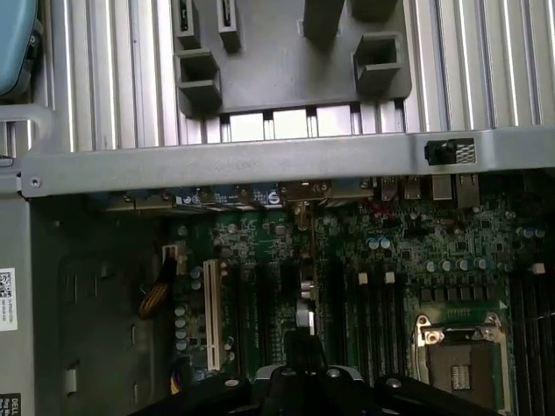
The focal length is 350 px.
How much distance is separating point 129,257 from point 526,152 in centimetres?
22.6

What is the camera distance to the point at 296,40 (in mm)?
313

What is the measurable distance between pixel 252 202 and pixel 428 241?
16.1cm

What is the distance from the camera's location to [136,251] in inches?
9.52

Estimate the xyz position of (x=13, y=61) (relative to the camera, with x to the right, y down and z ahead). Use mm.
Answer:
(-223, -124, 290)

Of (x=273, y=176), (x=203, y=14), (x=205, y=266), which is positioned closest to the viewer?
(x=273, y=176)

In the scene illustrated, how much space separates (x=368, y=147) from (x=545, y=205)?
0.24m

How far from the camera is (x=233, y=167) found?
0.447 feet

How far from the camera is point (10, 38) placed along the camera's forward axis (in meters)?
0.29

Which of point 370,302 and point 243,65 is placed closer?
point 370,302

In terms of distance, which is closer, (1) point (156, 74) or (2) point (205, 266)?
(2) point (205, 266)

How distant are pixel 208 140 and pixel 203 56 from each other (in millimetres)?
71

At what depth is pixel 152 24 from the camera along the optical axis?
1.063 feet

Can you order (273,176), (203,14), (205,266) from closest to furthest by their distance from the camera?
(273,176) → (205,266) → (203,14)

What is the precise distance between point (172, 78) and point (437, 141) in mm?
262

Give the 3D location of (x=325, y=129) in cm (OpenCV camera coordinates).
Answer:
(4.4, -7.1, 31.3)

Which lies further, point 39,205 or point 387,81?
point 387,81

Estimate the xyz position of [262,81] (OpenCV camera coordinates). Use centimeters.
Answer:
(-1.3, -11.5, 31.2)

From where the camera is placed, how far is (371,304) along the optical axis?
11.00 inches

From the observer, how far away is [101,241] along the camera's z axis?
0.643 feet

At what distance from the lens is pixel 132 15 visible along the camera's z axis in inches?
12.80

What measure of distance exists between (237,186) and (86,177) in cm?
6.8

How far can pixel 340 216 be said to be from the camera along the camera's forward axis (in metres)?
0.29
